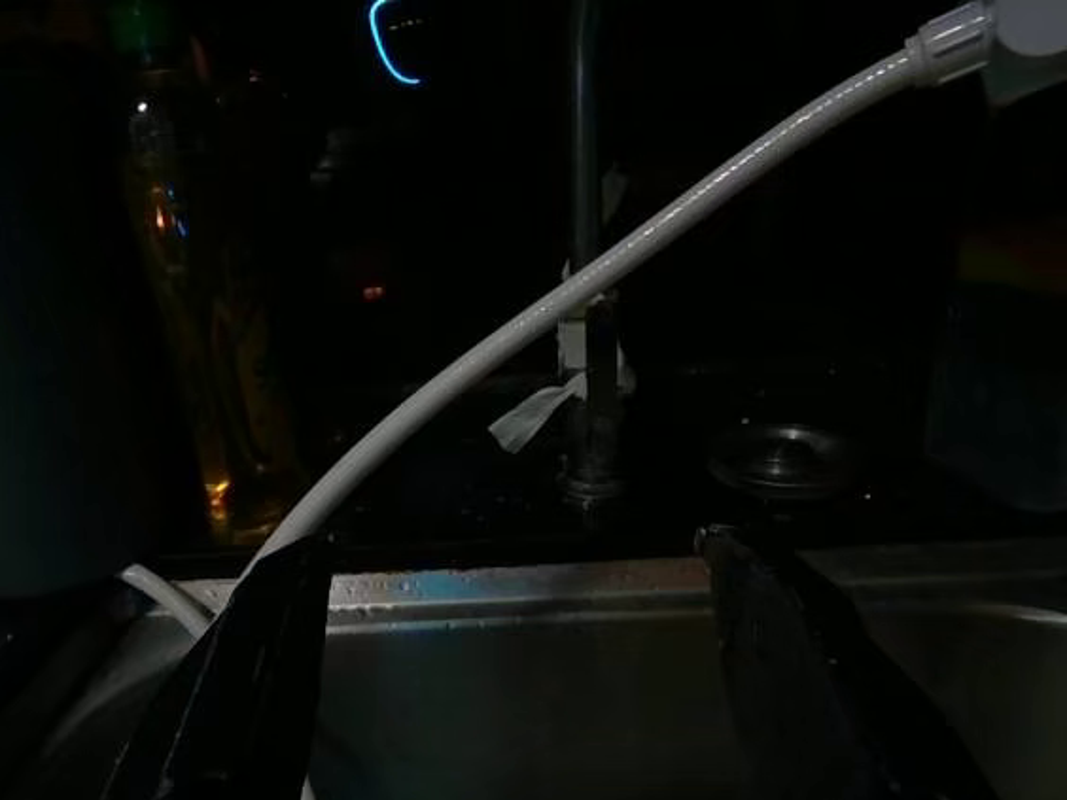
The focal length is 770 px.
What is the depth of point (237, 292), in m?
0.37
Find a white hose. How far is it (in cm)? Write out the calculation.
Position in the image: (874, 84)
Opposite edges: (280, 524), (911, 52)
Size in pixels = √((911 − 280)² + (524 − 52)²) = 788 px
Actual size ≈ 25.7 cm
Distance from the camera = focal length × actual size ÷ size in pixels = 770 × 25.7 ÷ 788 = 25.1 cm
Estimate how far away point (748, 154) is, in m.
0.26
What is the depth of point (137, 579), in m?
0.40
